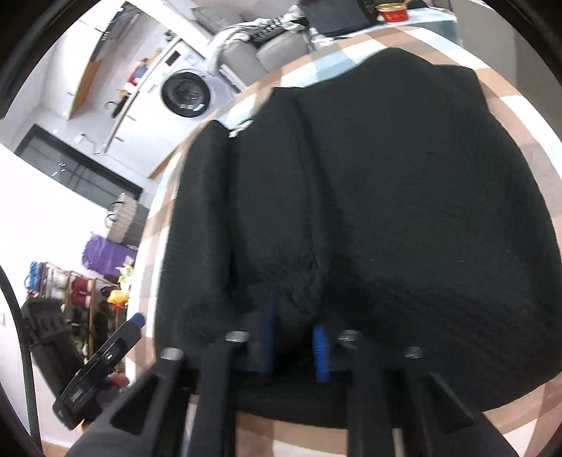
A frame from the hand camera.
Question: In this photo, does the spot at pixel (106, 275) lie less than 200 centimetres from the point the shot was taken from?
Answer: yes

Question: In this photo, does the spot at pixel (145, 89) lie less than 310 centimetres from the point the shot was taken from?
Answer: yes

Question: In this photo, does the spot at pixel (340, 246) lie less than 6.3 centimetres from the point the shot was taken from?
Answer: no

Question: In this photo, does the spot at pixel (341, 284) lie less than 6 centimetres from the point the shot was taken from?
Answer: no

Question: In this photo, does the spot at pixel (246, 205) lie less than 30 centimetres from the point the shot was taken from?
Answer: yes

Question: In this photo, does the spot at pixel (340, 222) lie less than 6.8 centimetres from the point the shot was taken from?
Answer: no

